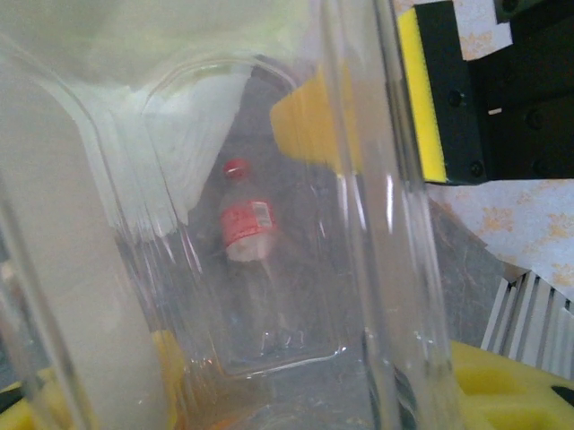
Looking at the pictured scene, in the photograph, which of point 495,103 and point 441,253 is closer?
point 495,103

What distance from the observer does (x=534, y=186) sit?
539 mm

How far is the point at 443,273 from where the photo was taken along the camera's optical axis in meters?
0.530

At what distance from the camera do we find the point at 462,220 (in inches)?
25.12

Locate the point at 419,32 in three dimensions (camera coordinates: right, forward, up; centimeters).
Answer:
(4.7, 12.0, 6.3)

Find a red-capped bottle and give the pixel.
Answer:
(244,219)

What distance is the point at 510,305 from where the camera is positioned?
544mm

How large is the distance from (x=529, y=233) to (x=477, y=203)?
3.59 inches

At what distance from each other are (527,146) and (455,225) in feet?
1.789

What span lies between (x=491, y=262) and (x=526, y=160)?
0.552 m

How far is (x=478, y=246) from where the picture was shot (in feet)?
1.959

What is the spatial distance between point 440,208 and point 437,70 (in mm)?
559

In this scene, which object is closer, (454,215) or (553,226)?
(553,226)

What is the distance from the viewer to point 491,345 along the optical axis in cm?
48.1

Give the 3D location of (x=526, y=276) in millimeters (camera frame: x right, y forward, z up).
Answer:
(419, 600, -104)

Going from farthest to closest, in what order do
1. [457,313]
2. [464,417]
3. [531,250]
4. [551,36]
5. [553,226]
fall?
1. [531,250]
2. [553,226]
3. [457,313]
4. [551,36]
5. [464,417]

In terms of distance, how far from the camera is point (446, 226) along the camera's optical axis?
1.972 ft

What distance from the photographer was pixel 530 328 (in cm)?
52.3
